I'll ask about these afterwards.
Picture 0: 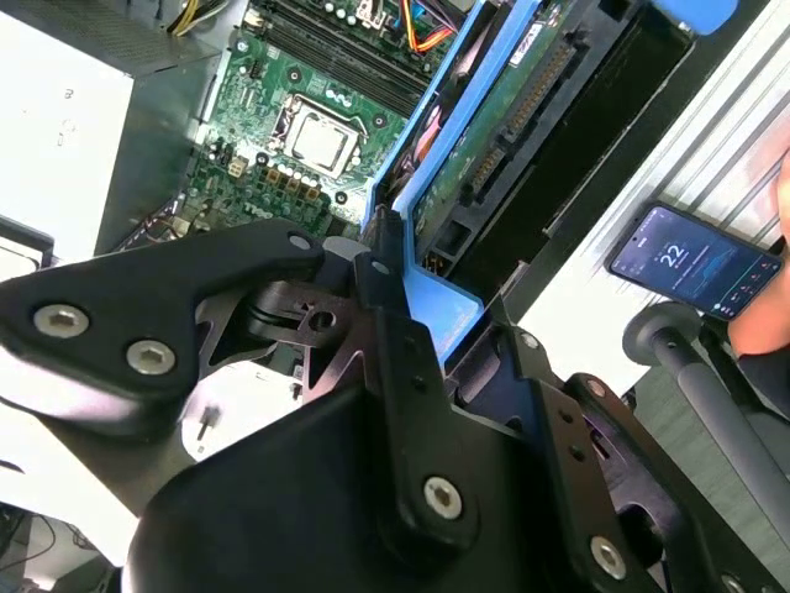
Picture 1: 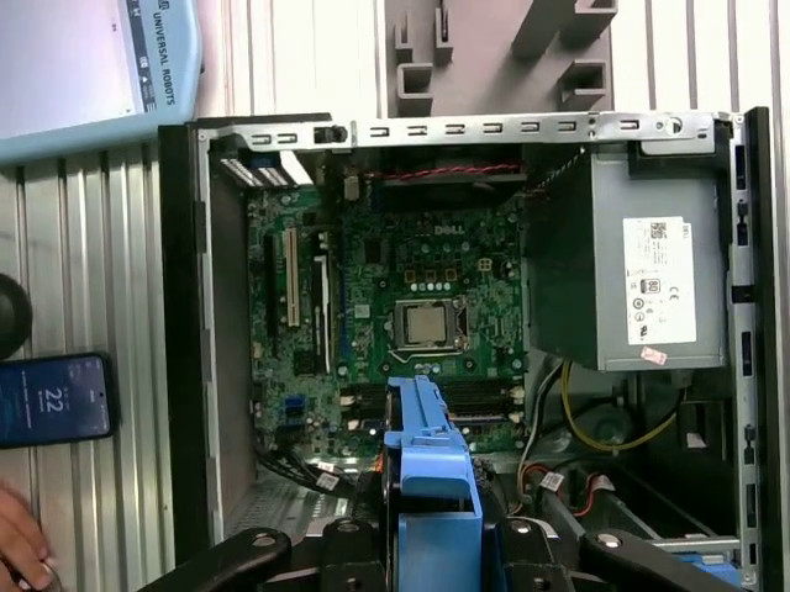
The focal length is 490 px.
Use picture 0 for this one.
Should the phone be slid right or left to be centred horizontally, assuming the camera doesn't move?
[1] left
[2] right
[1]
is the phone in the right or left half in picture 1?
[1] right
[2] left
[2]
